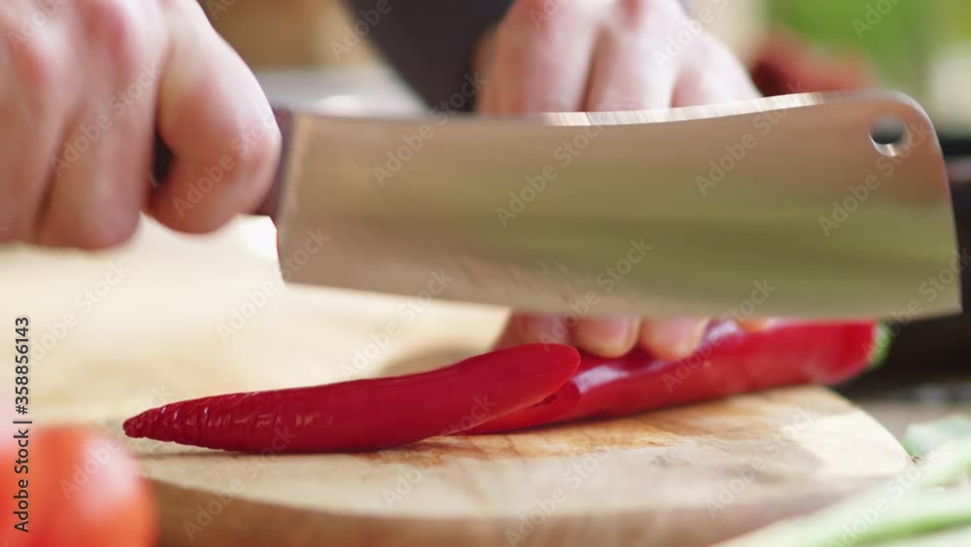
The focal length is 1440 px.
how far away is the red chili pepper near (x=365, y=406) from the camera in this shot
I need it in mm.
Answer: That's 360 mm.
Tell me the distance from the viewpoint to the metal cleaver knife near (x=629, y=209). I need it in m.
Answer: About 0.372 m.
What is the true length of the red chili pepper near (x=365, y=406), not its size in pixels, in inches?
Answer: Somewhere around 4.5 in.
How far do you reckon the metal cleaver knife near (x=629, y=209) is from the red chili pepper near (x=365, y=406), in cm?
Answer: Around 8.5 cm, point to point.
